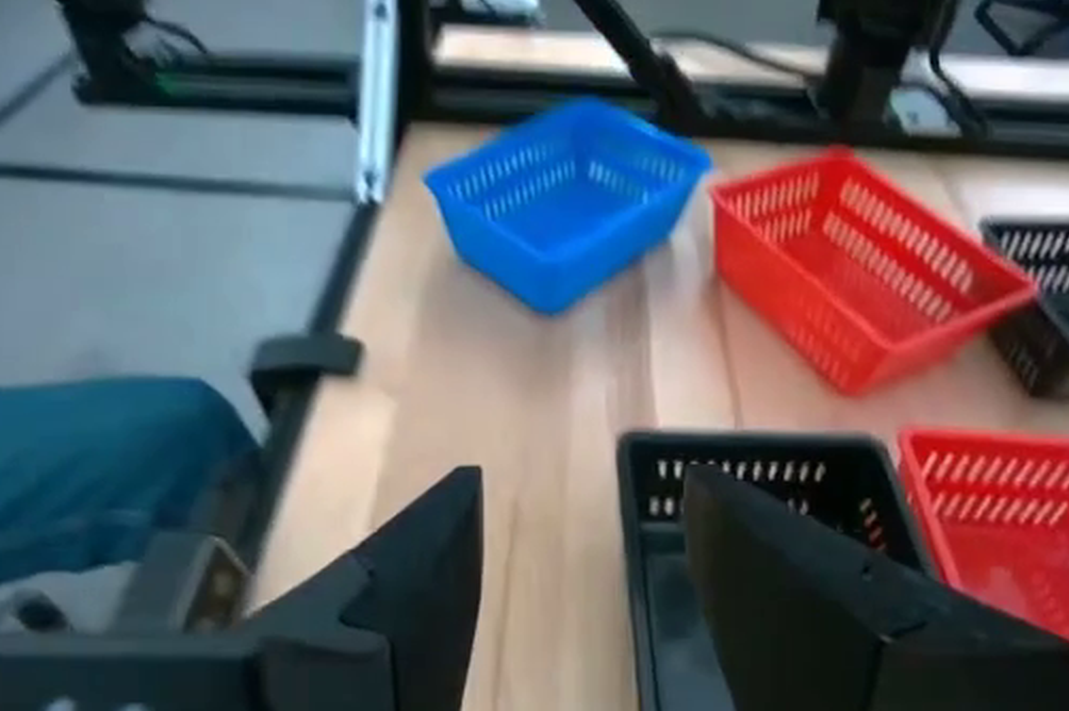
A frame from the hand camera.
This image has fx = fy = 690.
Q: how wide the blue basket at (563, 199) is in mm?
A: 157
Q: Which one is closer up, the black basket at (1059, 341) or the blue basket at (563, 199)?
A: black basket
